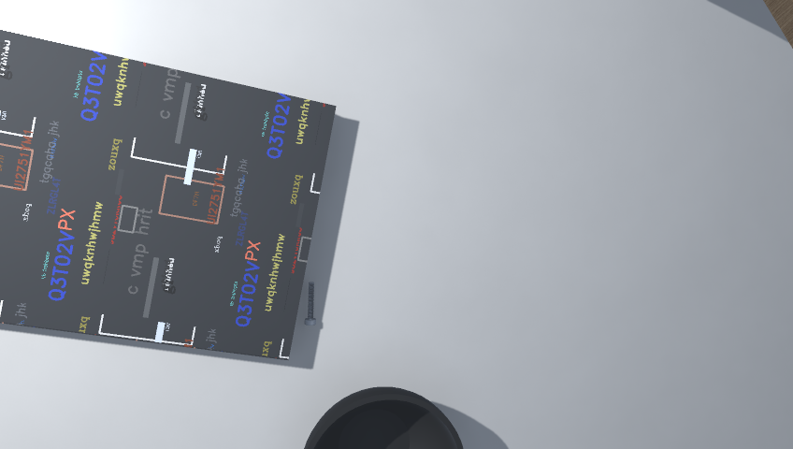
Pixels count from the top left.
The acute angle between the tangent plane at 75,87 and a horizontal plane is 0 deg.
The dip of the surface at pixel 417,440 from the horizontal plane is 37 deg.
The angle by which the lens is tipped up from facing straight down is 11 deg.
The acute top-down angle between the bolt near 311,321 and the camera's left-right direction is 88 deg.
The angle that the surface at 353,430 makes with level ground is 0 deg.
